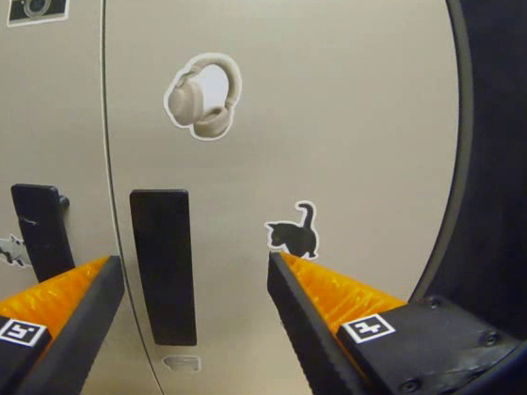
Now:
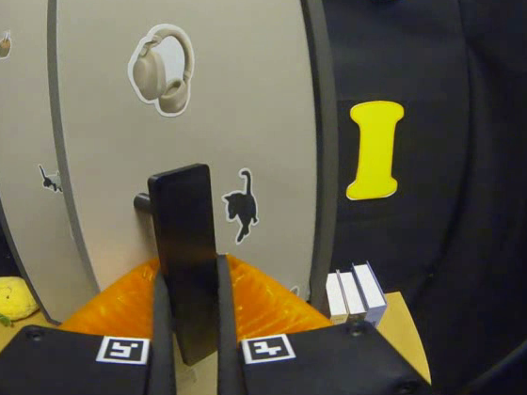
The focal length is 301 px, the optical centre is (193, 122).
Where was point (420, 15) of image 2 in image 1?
hidden
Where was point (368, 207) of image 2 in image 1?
hidden
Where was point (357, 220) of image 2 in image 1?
hidden
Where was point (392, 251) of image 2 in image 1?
hidden
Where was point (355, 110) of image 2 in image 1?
hidden
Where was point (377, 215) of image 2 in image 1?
hidden
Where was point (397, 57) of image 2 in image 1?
hidden
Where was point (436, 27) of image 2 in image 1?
hidden
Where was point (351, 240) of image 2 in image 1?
hidden
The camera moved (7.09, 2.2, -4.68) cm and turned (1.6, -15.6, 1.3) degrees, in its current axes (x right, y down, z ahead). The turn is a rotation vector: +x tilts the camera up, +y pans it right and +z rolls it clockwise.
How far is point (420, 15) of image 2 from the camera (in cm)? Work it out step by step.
Match in image 1: hidden, so can't triangulate
Depth ≈ 46.8 cm
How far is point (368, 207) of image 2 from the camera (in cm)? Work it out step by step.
Match in image 1: hidden, so can't triangulate
Depth ≈ 49.6 cm
